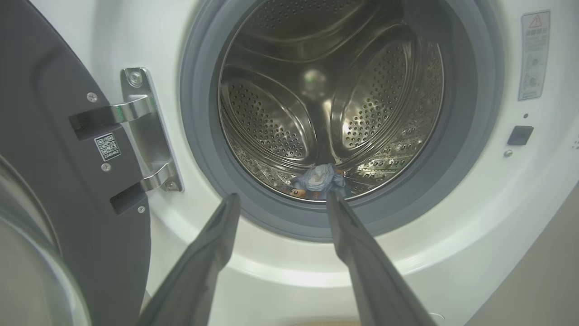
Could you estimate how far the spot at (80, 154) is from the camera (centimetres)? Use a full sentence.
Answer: The spot at (80, 154) lies at roughly 15.2 cm from the camera.
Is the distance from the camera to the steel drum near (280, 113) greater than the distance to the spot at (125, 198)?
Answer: Yes.
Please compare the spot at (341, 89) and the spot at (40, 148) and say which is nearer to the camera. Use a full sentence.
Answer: Looking at the spot at (341, 89) and the spot at (40, 148), the camera sits closer to the spot at (40, 148).
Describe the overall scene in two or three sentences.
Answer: The camera looks into the open drum of a white front-loading washing machine, with a grey rubber seal around the opening. A small bundle of bluish fabric lies at the bottom of the drum near the front. The door is swung open to the left, and two dark gripper fingers reach in from the bottom of the view.
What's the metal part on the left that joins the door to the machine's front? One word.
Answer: Hinge
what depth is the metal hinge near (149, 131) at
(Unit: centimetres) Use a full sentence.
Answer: The scene depth at the metal hinge near (149, 131) is 21.5 cm.
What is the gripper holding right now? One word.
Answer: Nothing
